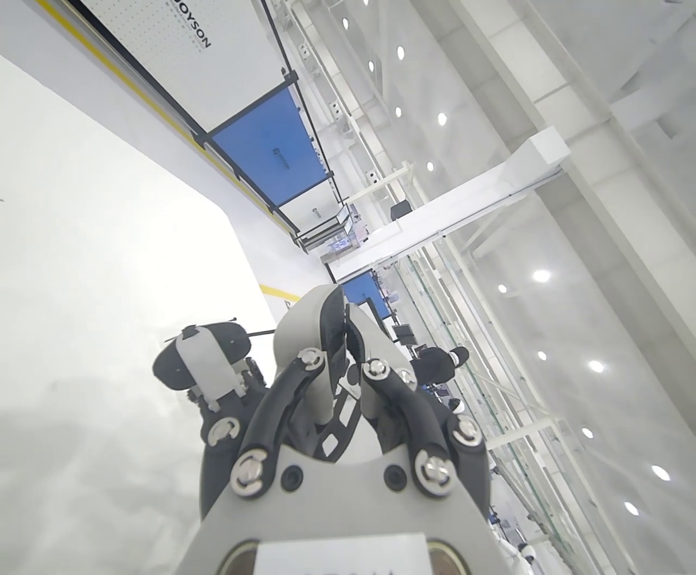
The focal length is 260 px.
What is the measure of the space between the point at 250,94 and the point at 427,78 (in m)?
2.547

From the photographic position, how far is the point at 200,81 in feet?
5.655

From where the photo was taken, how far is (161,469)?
0.781ft

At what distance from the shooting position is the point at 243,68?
175.4 cm

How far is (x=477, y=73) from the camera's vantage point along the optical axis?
8.350 ft

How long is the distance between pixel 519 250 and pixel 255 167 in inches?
128.73

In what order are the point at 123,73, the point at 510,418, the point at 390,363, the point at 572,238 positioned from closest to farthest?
the point at 390,363 → the point at 123,73 → the point at 572,238 → the point at 510,418

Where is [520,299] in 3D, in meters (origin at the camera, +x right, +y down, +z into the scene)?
(2.502, -0.059, 3.477)

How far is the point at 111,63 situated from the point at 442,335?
5034mm

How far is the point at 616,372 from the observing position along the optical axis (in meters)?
2.574

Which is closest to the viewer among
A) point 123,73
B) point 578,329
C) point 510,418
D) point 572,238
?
point 123,73

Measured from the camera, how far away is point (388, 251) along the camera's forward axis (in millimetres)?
2983

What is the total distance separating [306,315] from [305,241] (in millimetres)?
3819

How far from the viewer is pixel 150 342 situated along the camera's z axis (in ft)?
0.954

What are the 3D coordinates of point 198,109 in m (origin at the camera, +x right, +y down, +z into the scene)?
(-1.097, -1.481, 1.872)

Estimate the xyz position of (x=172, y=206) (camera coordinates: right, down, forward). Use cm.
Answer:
(-30.5, -17.3, 44.3)

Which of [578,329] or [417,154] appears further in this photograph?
[417,154]

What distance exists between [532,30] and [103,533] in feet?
12.080

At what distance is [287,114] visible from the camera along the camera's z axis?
2.163m

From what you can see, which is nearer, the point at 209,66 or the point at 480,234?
the point at 209,66

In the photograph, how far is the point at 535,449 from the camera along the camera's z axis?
3955mm

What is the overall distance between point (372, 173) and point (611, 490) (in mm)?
5948
